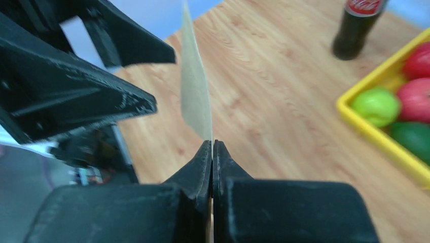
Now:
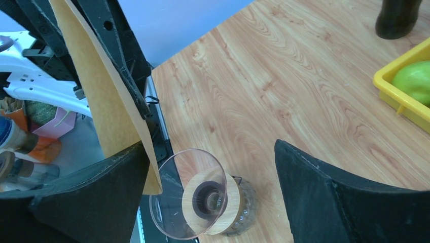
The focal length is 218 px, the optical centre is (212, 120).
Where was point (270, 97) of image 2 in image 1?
[239, 116]
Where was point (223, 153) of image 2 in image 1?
hidden
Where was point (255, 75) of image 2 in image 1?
[222, 91]
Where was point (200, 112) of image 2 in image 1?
[165, 132]
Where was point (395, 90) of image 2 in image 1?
[356, 117]
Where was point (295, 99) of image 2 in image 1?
[264, 119]
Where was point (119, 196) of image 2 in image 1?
on the gripper
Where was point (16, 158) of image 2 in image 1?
out of view
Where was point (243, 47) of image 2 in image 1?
[206, 59]
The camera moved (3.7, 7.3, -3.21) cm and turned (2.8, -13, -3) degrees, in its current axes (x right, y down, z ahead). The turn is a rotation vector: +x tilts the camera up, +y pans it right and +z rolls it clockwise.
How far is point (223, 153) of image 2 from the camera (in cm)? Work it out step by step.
In image 1: hidden, so can't triangulate
Estimated depth ≈ 48.7 cm
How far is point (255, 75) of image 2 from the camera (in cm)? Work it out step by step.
In image 1: (222, 91)
Lens distortion: small
Corrected for the turn = (222, 91) rotated by (-2.8, 13, 3) degrees = (274, 103)
Disparity in y = 103 - 75 = 28 px
Pixels from centre = 103 - 120 = -17 px
Depth = (focal length · move down - pixels from centre · move ahead) / disparity = (218 · 7.3 - (-17) · (-3.21)) / 28 = (1591.4 - 54.57) / 28 = 1536.83 / 28 = 54.9 cm
